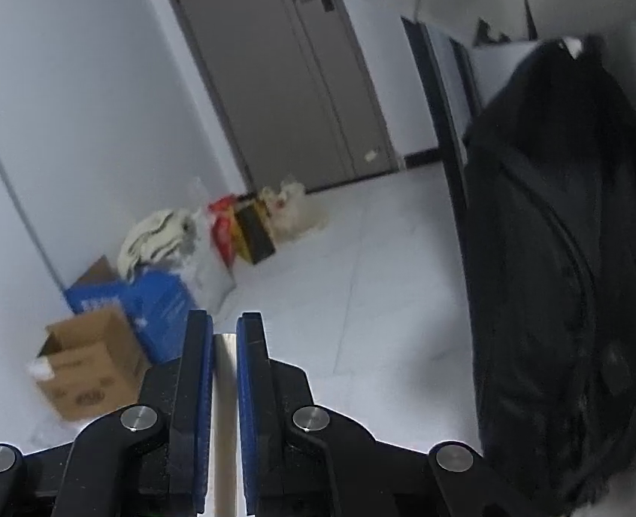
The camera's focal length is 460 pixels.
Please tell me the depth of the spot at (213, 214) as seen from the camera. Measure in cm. 184.9 centimeters
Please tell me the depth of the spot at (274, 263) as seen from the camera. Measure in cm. 188.9 centimeters
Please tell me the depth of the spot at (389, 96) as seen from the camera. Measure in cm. 219.4 centimeters
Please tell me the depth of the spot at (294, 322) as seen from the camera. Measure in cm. 147.5 centimeters
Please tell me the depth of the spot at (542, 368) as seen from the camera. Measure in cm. 30.5 centimeters
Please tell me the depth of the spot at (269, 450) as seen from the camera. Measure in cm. 7.7 centimeters
